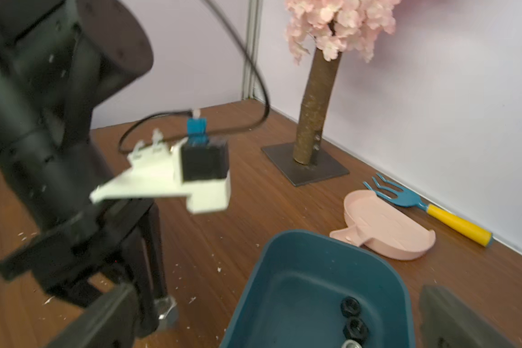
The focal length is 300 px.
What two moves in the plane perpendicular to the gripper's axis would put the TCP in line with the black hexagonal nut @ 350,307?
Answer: right by 9.7 cm and down by 26.7 cm
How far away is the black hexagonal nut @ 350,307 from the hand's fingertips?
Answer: 34.2 cm
